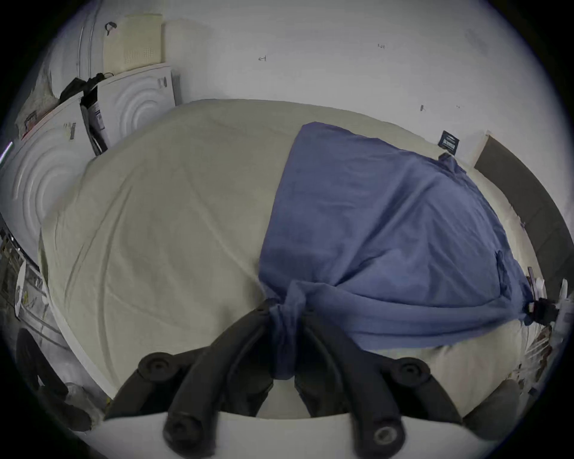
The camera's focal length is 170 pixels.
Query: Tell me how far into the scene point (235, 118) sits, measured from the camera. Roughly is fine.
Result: I'd say 0.41m.
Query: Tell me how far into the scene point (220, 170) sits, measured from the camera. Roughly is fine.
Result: I'd say 0.23m.
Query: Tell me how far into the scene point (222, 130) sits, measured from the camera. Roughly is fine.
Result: I'd say 0.34m.
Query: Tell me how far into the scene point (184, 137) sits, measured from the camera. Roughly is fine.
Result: I'd say 0.32m.
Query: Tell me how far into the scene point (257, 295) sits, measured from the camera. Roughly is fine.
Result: I'd say 0.13m.
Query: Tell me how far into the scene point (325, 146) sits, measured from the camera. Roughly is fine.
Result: I'd say 0.29m.
